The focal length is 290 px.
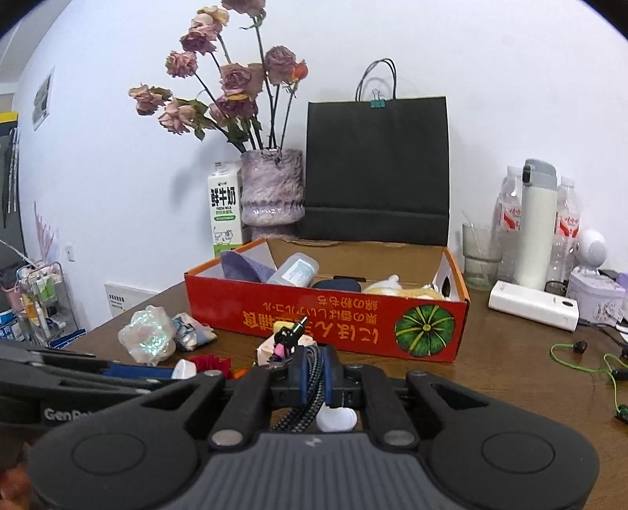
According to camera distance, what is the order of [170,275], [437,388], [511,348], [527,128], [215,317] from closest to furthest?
[437,388], [511,348], [215,317], [527,128], [170,275]

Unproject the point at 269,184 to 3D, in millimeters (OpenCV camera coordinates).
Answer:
(-84, -183, 517)

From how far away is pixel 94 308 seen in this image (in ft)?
3.831

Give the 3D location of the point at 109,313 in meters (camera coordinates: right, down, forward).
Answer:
(-0.948, 0.140, 1.104)

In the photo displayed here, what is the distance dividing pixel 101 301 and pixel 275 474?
147.1 cm

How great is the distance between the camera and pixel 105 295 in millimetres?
1074

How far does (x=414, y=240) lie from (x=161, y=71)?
89.6cm

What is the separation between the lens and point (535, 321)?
332mm

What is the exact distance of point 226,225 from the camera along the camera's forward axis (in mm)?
607

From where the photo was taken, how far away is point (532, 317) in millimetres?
333

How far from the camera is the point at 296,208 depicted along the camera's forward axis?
1.804ft

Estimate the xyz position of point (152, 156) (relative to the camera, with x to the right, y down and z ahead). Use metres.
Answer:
(-0.506, -0.394, 0.750)

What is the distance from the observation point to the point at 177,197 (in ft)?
2.500

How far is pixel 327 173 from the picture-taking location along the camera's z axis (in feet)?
1.613

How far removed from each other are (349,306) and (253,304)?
0.355ft

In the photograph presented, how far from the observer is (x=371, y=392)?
0.259ft

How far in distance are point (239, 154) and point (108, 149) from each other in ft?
2.110

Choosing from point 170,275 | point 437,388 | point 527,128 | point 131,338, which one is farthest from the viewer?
point 170,275

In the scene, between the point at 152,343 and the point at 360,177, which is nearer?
the point at 152,343

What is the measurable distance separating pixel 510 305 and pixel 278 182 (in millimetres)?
446

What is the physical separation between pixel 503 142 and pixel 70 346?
0.830m

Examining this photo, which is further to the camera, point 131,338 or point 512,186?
point 512,186

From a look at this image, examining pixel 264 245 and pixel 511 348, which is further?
pixel 264 245
